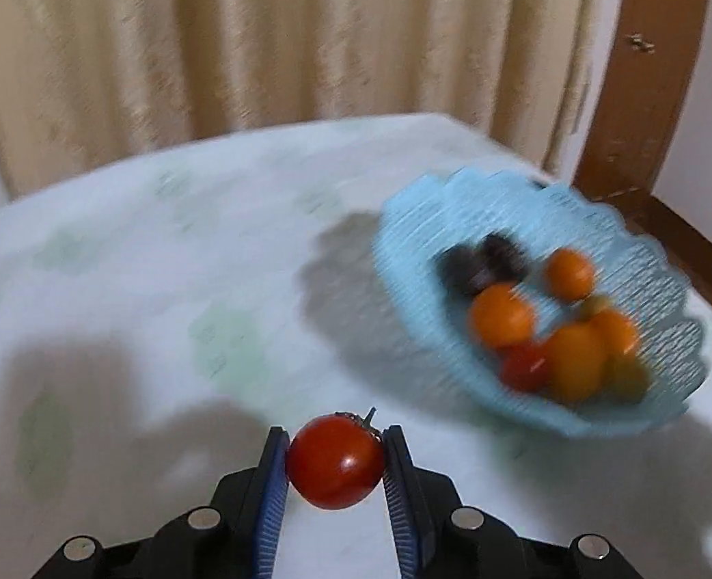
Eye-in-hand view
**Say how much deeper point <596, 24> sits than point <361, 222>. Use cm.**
38.2 centimeters

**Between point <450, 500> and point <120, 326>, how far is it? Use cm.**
23.0 centimeters

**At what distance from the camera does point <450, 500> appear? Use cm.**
8.2 centimeters

